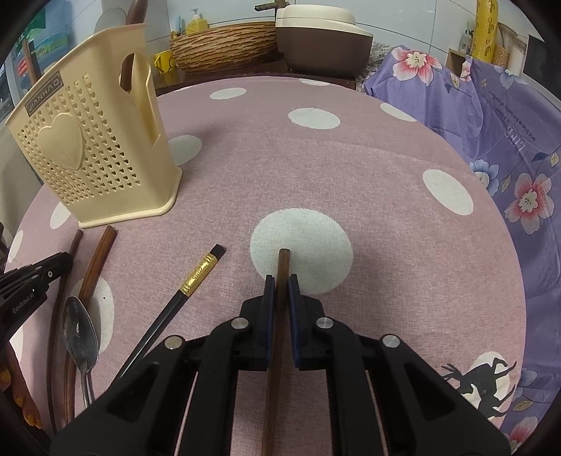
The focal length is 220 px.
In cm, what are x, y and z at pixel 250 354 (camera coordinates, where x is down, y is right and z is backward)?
(4.2, -1.0, -6.1)

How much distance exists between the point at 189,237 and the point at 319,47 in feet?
1.52

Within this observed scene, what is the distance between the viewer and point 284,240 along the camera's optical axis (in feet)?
0.49

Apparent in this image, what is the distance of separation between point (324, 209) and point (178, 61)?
2.190 ft

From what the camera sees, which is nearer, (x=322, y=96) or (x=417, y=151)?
(x=417, y=151)

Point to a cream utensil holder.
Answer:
(91, 147)

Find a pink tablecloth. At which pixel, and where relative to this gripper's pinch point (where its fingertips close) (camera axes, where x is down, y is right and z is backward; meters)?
[350, 158], offset (-0.108, 0.072, -0.078)

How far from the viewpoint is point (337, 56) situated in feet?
1.16

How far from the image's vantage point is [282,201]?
0.566 feet

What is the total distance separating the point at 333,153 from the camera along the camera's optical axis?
0.697 ft

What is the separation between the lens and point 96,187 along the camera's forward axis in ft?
0.43

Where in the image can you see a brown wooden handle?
(135, 13)

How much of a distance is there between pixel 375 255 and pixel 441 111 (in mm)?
478

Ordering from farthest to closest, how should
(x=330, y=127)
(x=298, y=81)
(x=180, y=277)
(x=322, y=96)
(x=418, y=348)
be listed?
(x=298, y=81), (x=322, y=96), (x=330, y=127), (x=180, y=277), (x=418, y=348)

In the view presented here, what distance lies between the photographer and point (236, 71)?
464 millimetres

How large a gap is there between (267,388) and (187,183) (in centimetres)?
18.1

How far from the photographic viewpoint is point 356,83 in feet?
1.36

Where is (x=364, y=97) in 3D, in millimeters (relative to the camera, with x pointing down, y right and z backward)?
(-243, 159, -330)

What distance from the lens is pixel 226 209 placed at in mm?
169

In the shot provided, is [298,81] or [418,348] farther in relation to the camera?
[298,81]

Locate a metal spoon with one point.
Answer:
(81, 336)
